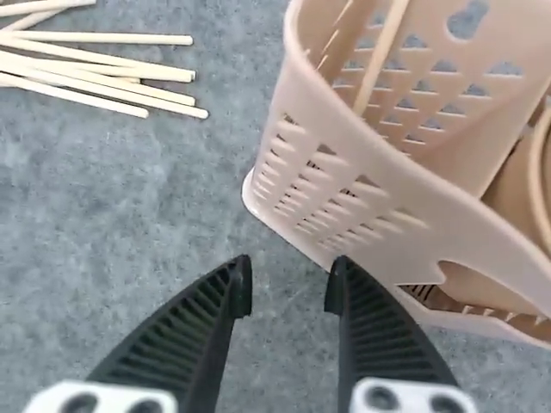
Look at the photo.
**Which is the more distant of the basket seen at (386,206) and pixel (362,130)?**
the basket seen at (386,206)

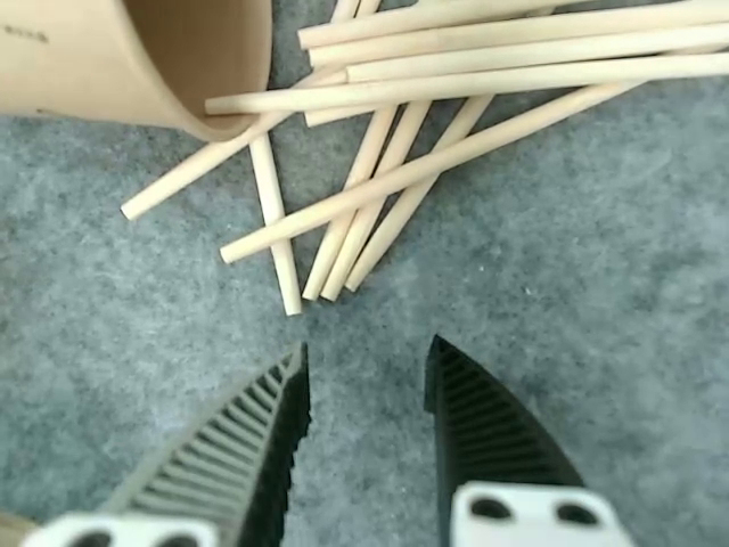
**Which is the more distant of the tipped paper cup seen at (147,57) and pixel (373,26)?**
pixel (373,26)

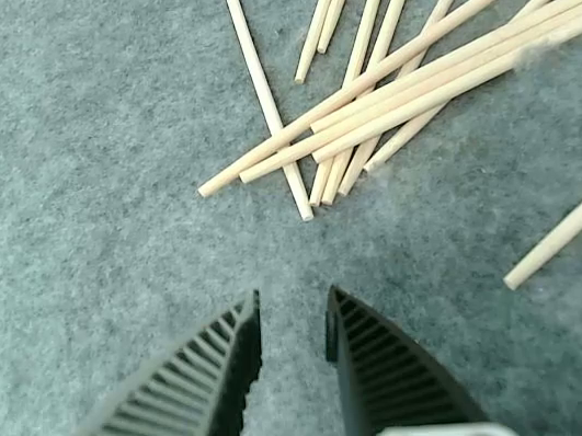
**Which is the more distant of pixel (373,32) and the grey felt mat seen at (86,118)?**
the grey felt mat seen at (86,118)

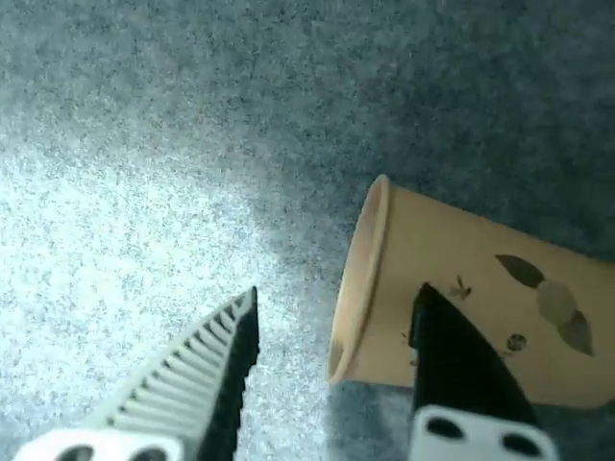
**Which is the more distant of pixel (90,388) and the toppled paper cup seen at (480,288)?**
pixel (90,388)

